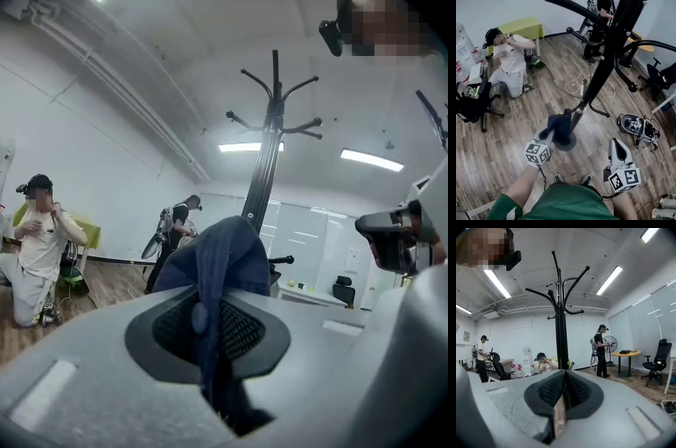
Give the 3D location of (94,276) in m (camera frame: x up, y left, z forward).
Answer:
(-0.789, 1.807, 1.275)

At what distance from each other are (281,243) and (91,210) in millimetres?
3784

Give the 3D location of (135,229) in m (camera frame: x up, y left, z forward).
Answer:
(-0.131, 1.888, 2.426)

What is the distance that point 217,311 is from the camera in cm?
8.8

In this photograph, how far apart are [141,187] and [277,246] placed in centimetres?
322.8

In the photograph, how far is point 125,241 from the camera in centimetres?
225.2

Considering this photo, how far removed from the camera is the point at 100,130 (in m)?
1.325

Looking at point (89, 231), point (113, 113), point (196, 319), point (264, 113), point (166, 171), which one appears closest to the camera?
point (196, 319)

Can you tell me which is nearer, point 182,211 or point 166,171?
point 182,211

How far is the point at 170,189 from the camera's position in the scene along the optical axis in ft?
10.295

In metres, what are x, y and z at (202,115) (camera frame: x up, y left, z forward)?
(2.701, 0.445, 2.696)

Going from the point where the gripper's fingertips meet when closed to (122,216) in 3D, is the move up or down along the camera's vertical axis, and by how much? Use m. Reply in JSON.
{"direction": "up", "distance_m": 0.193}

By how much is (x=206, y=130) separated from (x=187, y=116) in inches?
29.44

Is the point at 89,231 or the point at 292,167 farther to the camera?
the point at 292,167

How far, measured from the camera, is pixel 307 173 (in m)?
3.120

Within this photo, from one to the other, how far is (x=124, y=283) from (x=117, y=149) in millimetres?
2367

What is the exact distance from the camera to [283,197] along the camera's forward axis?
3162mm

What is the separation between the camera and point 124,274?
72.99 inches

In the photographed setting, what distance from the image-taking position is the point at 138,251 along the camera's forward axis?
8.495ft

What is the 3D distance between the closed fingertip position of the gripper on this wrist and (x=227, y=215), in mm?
3284

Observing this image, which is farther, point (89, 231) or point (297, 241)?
point (297, 241)

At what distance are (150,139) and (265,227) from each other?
129.28 inches

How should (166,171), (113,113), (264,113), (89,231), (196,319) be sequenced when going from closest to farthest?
1. (196,319)
2. (89,231)
3. (113,113)
4. (264,113)
5. (166,171)

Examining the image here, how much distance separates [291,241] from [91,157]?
416.5 cm

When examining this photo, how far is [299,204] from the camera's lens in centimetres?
297.8

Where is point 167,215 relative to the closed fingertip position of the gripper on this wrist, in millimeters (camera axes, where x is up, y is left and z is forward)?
(162, 739, 1534)

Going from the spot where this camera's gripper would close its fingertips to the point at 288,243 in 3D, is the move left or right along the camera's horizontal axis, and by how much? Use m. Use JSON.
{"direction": "right", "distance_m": 1.434}
